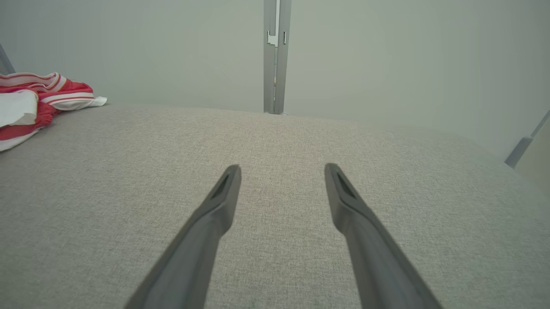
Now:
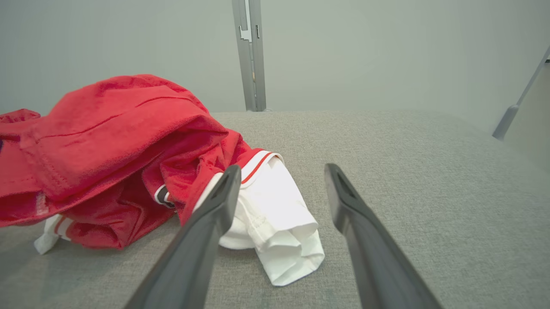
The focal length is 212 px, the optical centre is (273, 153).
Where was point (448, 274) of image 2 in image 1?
[455, 285]
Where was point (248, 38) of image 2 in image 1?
[274, 43]
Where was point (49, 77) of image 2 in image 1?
[79, 60]
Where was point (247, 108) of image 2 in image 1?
[265, 110]
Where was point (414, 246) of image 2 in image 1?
[425, 256]
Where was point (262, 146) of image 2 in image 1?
[284, 147]
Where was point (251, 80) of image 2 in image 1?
[271, 83]
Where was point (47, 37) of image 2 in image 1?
[82, 21]
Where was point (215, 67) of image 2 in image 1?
[239, 67]
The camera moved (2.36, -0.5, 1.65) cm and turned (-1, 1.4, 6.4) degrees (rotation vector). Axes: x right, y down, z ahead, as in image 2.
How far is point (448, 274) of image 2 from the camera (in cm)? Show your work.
Same point in image 1: (455, 285)
Lens distortion: too large to triangulate
Depth ≈ 16.6 cm
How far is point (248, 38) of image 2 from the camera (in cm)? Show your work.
Same point in image 1: (274, 43)
Lens distortion: small
Without the rotation = (274, 43) rotated by (1, -1.4, -6.4) degrees = (256, 39)
Shift in x = 256 − 248 = 8 px, too small to triangulate
Depth ≈ 64.2 cm
